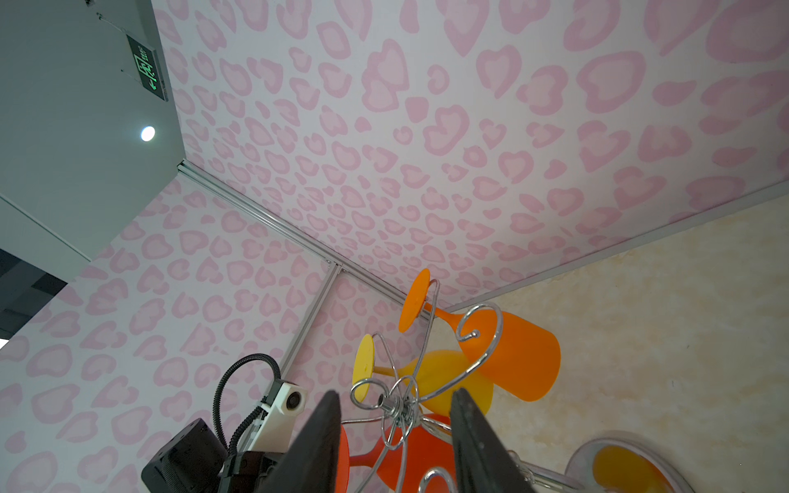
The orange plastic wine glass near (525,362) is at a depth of 29.5 cm.
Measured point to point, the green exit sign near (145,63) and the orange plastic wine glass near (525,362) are 236.2 cm apart.
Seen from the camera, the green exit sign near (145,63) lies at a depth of 162.1 cm.
